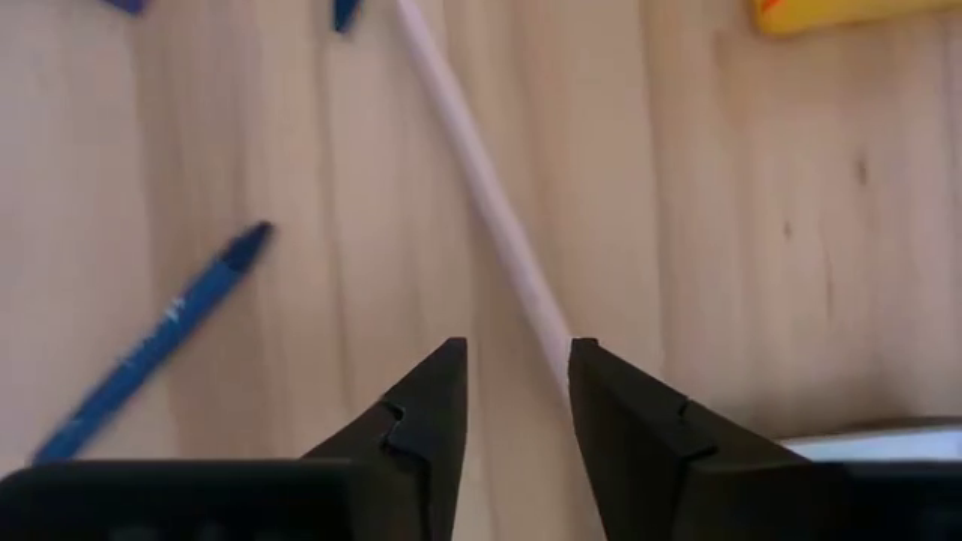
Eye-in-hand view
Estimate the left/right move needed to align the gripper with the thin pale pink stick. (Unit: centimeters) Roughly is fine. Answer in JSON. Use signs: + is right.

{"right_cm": 1}

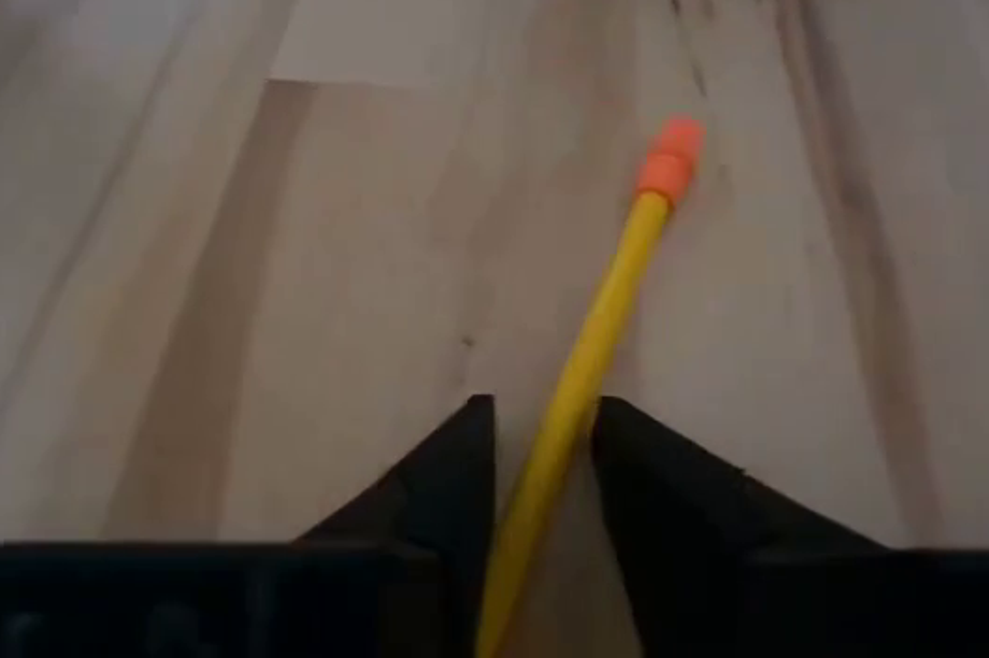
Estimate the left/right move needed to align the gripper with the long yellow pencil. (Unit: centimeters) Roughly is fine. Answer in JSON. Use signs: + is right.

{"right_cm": 2}

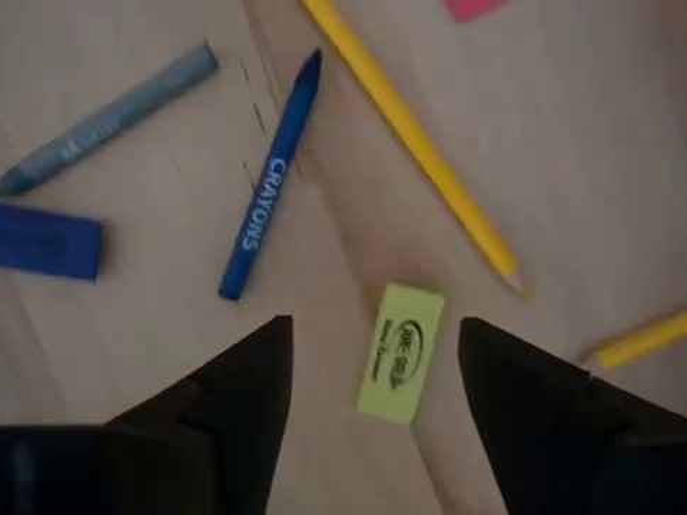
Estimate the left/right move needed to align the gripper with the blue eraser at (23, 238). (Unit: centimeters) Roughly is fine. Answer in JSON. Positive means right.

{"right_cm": -12}

